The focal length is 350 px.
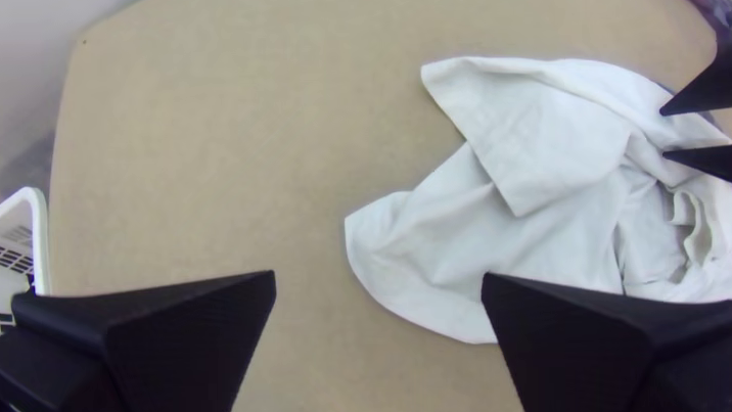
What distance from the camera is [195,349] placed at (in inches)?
2.54

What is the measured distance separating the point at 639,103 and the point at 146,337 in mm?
316

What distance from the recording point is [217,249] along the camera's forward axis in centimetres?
25.7

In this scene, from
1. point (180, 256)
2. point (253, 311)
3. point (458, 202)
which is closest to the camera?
point (253, 311)

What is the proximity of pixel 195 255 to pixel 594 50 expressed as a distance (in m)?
0.435

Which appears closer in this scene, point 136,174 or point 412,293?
point 412,293

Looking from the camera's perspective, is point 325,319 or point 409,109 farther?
point 409,109

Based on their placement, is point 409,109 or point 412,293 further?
point 409,109

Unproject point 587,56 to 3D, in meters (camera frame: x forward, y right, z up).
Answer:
(0.294, 0.232, 0.155)

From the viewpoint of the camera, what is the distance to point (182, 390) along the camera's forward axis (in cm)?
5.8

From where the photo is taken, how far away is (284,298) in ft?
0.804

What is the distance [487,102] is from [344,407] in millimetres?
250

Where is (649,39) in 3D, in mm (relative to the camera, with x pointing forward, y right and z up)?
(302, 360, 209)

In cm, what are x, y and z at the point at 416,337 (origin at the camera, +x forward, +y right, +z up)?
(23.3, 3.5, -9.2)

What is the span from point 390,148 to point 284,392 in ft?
0.660

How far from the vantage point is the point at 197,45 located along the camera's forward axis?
1.039 ft

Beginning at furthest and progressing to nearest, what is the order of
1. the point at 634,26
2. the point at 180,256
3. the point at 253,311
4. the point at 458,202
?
the point at 634,26, the point at 180,256, the point at 458,202, the point at 253,311

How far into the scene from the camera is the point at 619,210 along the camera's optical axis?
211 mm

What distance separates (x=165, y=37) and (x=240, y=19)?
98 millimetres

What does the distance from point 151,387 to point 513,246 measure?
0.226 meters

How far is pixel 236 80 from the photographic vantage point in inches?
11.79

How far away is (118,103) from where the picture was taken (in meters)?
0.304

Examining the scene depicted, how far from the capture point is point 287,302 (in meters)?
0.244
